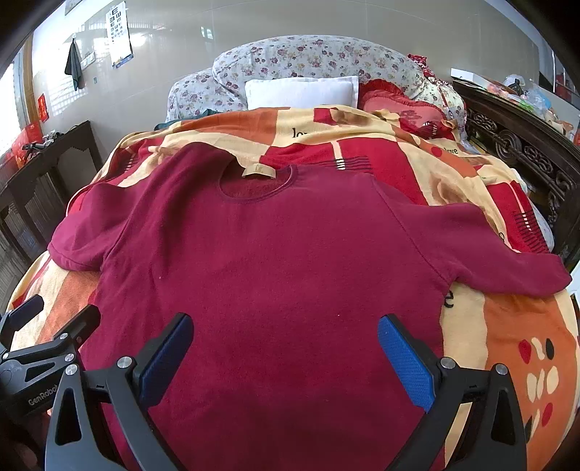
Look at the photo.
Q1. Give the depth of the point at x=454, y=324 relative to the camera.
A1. 144mm

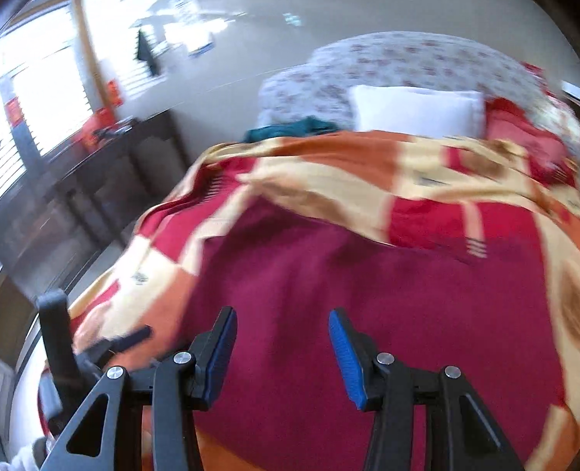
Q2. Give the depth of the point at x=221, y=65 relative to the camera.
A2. 1058mm

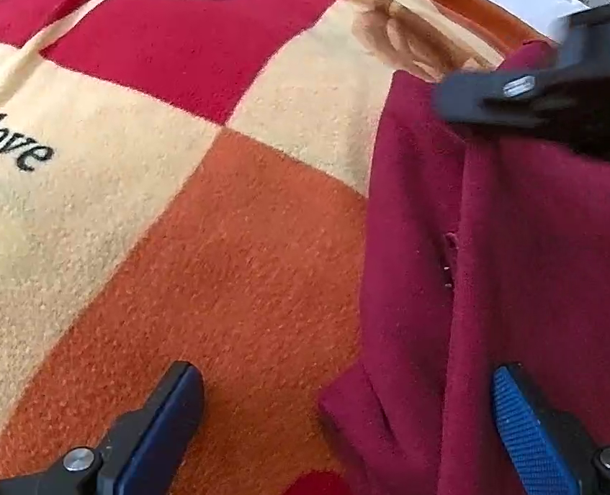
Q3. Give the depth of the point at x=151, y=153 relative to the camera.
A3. 162mm

